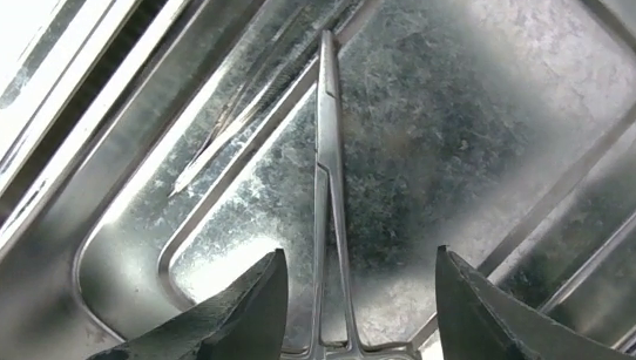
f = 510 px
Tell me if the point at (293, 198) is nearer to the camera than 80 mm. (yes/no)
no
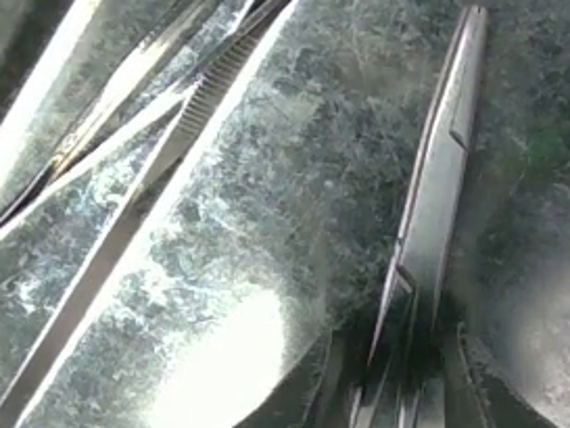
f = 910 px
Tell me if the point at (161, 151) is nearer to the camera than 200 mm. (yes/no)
yes
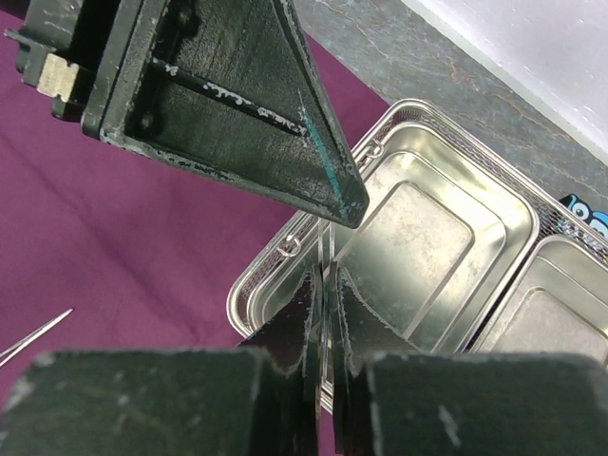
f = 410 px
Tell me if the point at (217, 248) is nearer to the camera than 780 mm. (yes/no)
yes
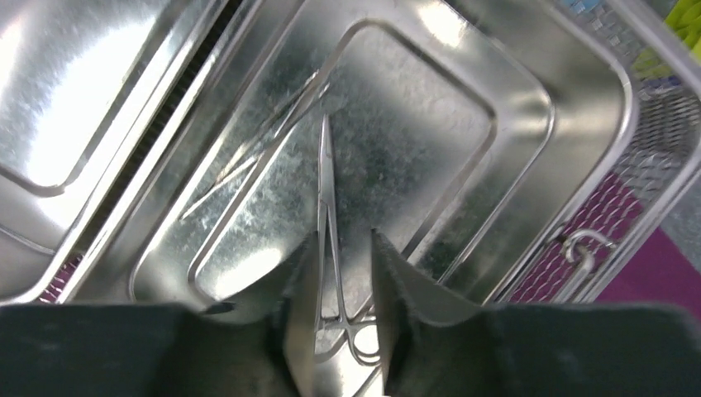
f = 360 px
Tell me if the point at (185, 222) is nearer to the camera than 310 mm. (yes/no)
yes
